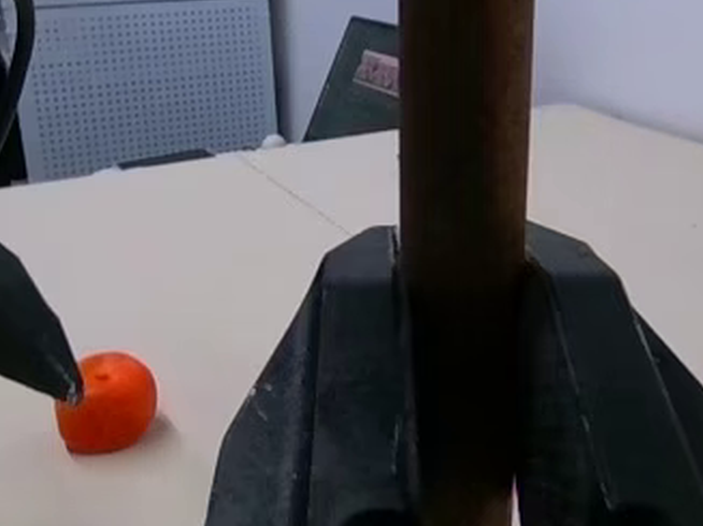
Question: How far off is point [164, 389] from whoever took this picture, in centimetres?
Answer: 39.7cm

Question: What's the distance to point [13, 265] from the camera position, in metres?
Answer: 0.189m

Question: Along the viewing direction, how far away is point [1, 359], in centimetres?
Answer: 18.9cm

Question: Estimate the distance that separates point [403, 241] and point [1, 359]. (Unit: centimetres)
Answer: 13.8cm

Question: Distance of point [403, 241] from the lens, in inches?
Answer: 3.2in

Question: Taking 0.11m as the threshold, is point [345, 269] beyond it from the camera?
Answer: no

